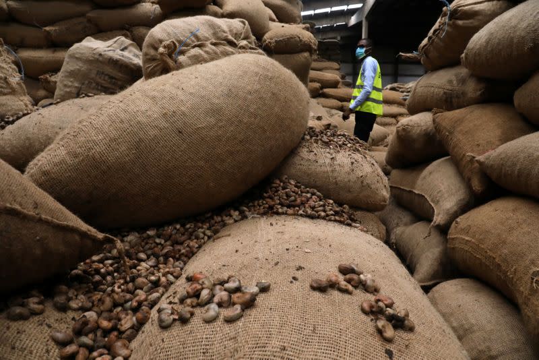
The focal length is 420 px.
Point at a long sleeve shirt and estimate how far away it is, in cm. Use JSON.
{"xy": [366, 80], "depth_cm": 496.1}
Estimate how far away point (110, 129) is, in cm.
222.1
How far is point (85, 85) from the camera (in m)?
3.427
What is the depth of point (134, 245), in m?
2.290
